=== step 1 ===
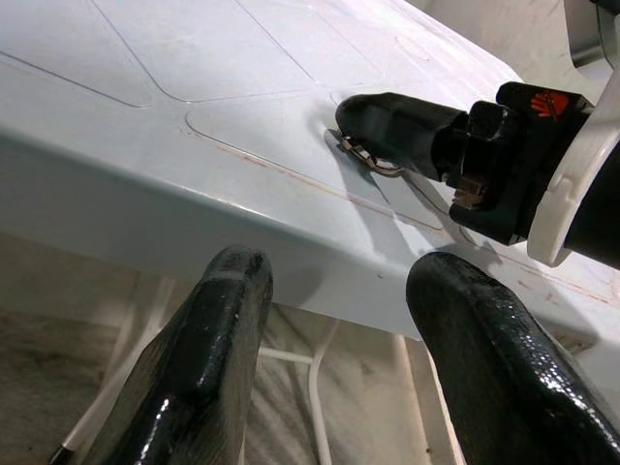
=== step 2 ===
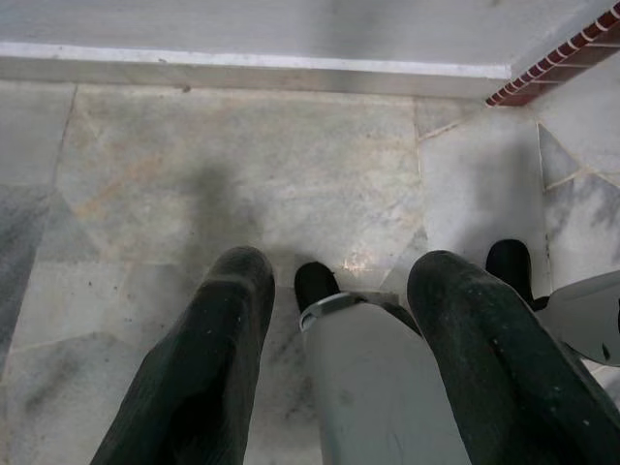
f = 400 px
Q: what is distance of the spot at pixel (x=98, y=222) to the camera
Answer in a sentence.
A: Its depth is about 0.645m.
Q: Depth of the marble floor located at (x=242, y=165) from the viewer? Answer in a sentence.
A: The marble floor located at (x=242, y=165) sits about 0.657m away.
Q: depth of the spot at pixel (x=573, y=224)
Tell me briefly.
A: About 0.673m.
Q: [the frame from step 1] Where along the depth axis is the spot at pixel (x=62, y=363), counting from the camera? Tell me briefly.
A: 0.803m.
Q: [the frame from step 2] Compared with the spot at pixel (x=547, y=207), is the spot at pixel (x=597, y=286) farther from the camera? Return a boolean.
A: false
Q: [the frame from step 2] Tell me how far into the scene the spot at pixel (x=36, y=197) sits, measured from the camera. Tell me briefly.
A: Roughly 0.640m.
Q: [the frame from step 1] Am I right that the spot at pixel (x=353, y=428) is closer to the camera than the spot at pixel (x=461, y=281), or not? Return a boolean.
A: false
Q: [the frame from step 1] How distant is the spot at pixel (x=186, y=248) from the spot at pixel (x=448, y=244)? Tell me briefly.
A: Somewhere around 0.115m.
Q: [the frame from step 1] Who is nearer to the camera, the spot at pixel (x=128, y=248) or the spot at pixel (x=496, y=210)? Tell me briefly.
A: the spot at pixel (x=128, y=248)
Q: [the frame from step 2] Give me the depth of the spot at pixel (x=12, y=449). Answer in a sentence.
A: The spot at pixel (x=12, y=449) sits about 0.630m away.
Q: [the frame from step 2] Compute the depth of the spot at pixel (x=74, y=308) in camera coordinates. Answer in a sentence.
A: The camera is 0.639m from the spot at pixel (x=74, y=308).
